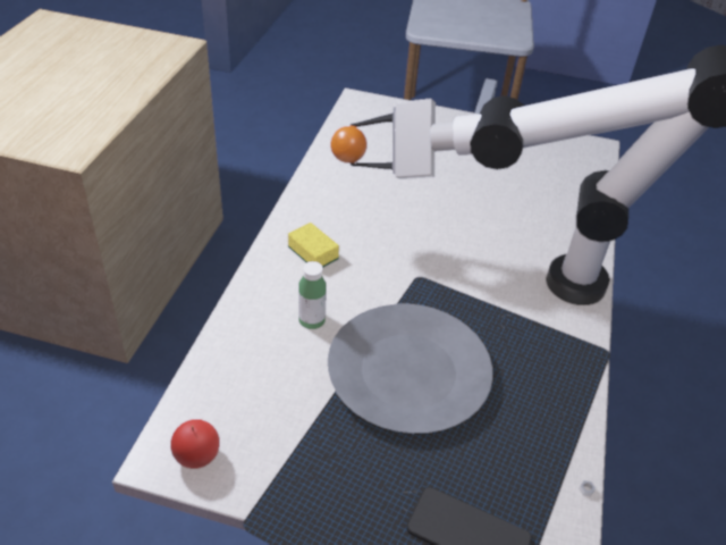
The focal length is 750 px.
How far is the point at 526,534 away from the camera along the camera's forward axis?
1017 mm

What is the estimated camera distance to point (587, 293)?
1.331 m

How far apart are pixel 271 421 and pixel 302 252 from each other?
14.30 inches

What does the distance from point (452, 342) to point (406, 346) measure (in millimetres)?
77

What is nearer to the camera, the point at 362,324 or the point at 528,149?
the point at 362,324

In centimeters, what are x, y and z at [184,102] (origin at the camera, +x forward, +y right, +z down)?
(203.5, -48.3, -45.9)

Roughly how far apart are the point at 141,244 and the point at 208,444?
1.053 meters

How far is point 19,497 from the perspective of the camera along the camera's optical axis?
1.757m

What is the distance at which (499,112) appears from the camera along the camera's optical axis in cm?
118.8

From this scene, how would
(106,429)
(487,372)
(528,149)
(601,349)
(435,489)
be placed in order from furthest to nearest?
1. (106,429)
2. (528,149)
3. (601,349)
4. (487,372)
5. (435,489)

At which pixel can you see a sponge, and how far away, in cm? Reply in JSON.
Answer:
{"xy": [313, 245], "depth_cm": 137.7}

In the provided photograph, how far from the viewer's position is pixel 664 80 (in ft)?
3.569

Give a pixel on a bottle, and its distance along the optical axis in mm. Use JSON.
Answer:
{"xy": [312, 296], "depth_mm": 1222}

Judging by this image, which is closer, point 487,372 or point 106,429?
point 487,372

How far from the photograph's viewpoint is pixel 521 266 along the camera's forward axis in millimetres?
1422

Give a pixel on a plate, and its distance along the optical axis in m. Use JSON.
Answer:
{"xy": [410, 368], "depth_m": 1.221}

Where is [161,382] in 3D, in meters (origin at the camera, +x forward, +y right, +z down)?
(2.022, -0.541, 0.294)

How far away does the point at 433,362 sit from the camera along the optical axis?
123.2 centimetres

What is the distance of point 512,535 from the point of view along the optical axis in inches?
39.96

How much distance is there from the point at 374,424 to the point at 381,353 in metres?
0.137
